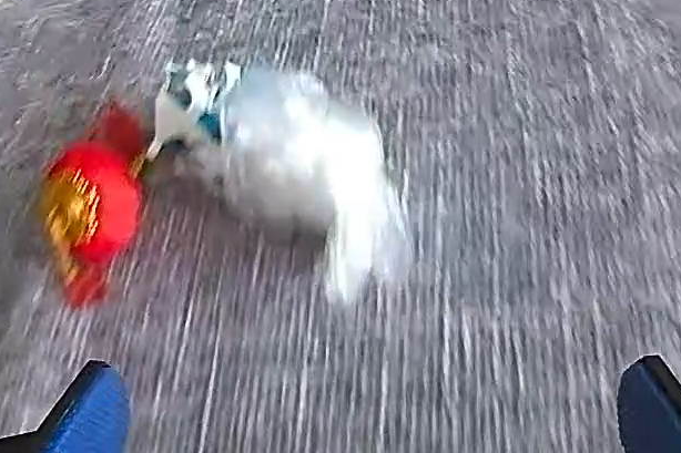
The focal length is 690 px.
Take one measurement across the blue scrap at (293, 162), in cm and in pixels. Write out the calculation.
Physical size ≈ 9.3 cm
Edges: (172, 65), (405, 251)
Size in the image = √((405 − 172)² + (251 − 65)²) = 298 px
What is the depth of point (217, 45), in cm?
26.4
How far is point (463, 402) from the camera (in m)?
0.166
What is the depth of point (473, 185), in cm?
20.4
